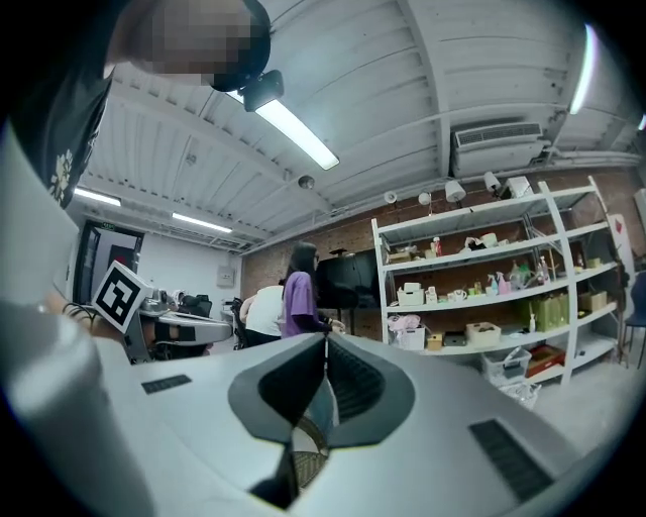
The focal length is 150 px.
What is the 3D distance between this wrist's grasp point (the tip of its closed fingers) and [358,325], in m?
2.291

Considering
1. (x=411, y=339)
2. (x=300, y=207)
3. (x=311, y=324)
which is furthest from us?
(x=300, y=207)

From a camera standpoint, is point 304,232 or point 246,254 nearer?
point 304,232

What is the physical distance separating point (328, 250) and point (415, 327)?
184.3cm

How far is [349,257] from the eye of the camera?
194.0 cm

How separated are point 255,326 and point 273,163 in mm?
1900

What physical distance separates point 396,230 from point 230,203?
109.99 inches

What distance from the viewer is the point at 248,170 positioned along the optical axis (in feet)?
5.859

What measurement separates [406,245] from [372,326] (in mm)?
1216

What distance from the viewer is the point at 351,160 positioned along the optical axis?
5.856 feet

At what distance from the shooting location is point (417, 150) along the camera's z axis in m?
1.552

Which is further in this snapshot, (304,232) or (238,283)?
(238,283)

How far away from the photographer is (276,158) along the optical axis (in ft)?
5.484

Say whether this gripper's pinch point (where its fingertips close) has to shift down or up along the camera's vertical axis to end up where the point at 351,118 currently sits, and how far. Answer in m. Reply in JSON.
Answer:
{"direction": "up", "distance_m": 1.480}

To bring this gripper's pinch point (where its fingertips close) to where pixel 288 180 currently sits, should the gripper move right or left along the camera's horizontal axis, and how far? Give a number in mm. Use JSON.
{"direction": "left", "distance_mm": 519}

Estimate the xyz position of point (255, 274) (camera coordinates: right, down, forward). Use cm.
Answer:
(-196.6, 42.1, 397.5)

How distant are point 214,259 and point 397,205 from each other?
4.901 meters

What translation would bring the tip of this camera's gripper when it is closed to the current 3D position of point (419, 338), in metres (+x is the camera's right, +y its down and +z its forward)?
(0.817, 0.649, 1.025)

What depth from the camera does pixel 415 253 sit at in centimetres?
150.8

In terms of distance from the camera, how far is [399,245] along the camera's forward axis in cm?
196.9

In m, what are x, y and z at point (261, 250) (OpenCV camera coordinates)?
(-1.792, -0.220, 4.001)

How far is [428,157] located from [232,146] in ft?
7.914

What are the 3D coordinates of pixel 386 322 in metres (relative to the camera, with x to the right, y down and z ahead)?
(0.573, 0.620, 1.368)

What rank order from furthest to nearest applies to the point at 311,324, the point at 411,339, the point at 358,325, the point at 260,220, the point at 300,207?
the point at 260,220, the point at 300,207, the point at 358,325, the point at 411,339, the point at 311,324

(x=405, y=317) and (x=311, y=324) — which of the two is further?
(x=405, y=317)

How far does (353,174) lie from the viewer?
80.45 inches

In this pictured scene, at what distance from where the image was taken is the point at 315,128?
4.352ft
